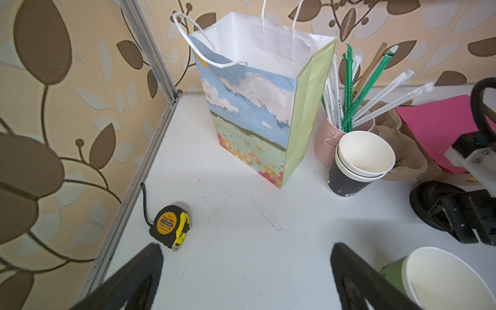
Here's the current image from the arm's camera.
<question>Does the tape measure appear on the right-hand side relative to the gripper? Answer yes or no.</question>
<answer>no</answer>
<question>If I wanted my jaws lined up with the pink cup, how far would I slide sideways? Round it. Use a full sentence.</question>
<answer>Relative to the jaws, the side-to-side position of the pink cup is 18 cm to the right.</answer>
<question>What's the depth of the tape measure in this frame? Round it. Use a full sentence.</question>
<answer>The tape measure has a depth from the camera of 35 cm.</answer>
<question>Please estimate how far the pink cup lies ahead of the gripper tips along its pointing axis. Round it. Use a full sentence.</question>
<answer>The approach-axis offset between the TCP and the pink cup is 29 cm.</answer>
